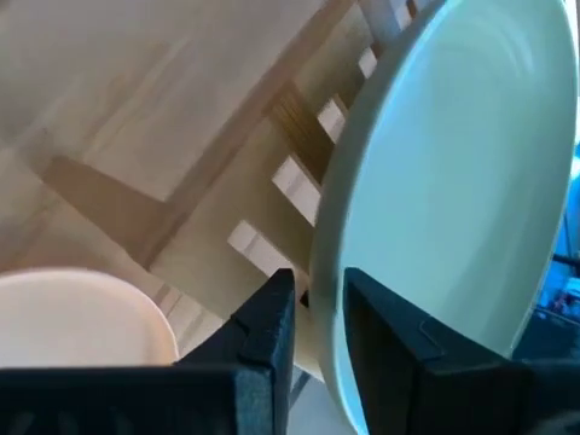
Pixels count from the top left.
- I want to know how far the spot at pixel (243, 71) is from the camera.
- 30.2cm
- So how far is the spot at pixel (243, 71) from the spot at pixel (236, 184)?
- 21.3cm
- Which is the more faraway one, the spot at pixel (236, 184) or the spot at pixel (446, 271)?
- the spot at pixel (446, 271)
